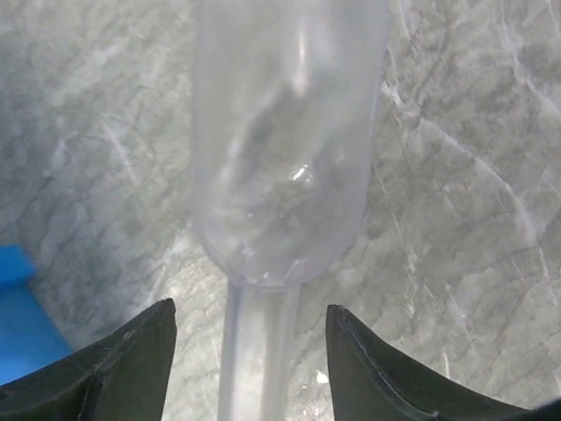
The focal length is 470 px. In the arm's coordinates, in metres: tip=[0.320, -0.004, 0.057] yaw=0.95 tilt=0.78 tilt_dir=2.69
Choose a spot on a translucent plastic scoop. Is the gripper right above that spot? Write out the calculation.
Translucent plastic scoop: pixel (288, 47)
Spot straight below the gripper: (270, 288)
Error right in the image ≈ 0.007 m
Error up in the image ≈ 0.093 m
Image right, in the arm's axes = (cos(yaw), sin(yaw)) = (cos(0.95), sin(0.95)) = (0.582, 0.813)
Image up, in the arm's axes = (-sin(yaw), cos(yaw)) = (-0.813, 0.582)
Move = error right × image right + error up × image up = 0.007 × (0.582, 0.813) + 0.093 × (-0.813, 0.582) = (-0.072, 0.060) m
Target = tip + move = (0.320, -0.004) + (-0.072, 0.060) = (0.248, 0.056) m
Length of the move = √((-0.072)² + 0.060²) = 0.094 m
Lined up (within 0.02 m)? 0.094 ≥ 0.02, so no
